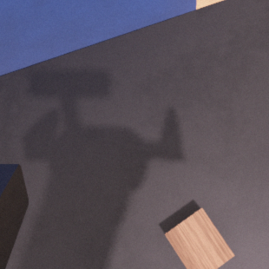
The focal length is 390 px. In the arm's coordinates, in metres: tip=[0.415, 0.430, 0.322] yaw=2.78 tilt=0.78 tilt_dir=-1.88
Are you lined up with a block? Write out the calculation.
Block: pixel (199, 242)
Spot straight below the gripper: (187, 204)
Offset right in the picture ~ 0.010 m
Offset up in the picture ~ -0.037 m
Picture right, in the arm's axes = (cos(yaw), sin(yaw)) = (cos(2.78), sin(2.78)) = (-0.935, 0.354)
Picture up, in the arm's axes = (-sin(yaw), cos(yaw)) = (-0.354, -0.935)
Move = offset right * picture right + offset up * picture up = 0.010 * (-0.935, 0.354) + (-0.037) * (-0.354, -0.935) = (0.004, 0.038) m
Target = tip + move = (0.415, 0.430) + (0.004, 0.038) = (0.419, 0.468) m
Distance to move = sqrt(0.004**2 + 0.038**2) = 0.038 m
Lined up (within 0.02 m)? 0.038 >= 0.02, so no
